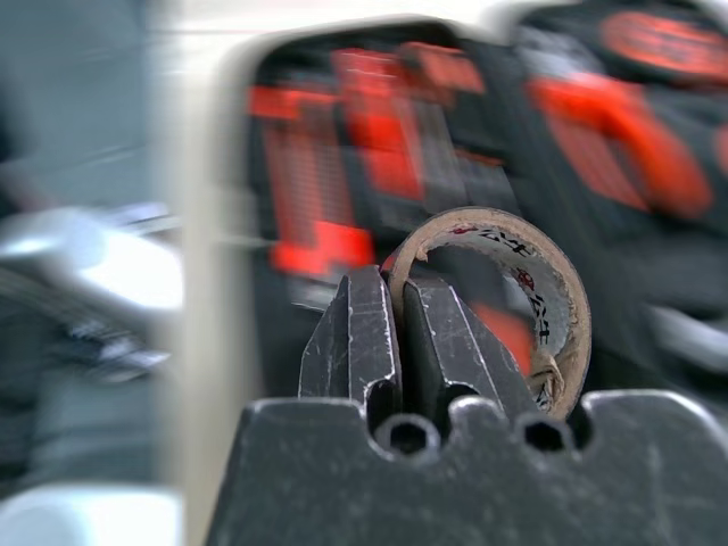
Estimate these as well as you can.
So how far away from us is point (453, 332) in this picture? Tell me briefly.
From the lens, point (453, 332) is about 69 millimetres away.
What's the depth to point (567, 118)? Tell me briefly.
The camera is separated from point (567, 118) by 231 millimetres.
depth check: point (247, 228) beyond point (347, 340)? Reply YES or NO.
YES
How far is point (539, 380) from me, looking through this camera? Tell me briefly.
Point (539, 380) lies at roughly 107 millimetres from the camera.
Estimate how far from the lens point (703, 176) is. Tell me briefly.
Along the camera's viewing axis, point (703, 176) is 206 millimetres out.
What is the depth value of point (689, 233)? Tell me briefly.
Relative to the camera, point (689, 233) sits at a depth of 196 millimetres.
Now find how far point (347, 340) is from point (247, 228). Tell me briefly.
From point (247, 228) to point (347, 340) it is 145 millimetres.
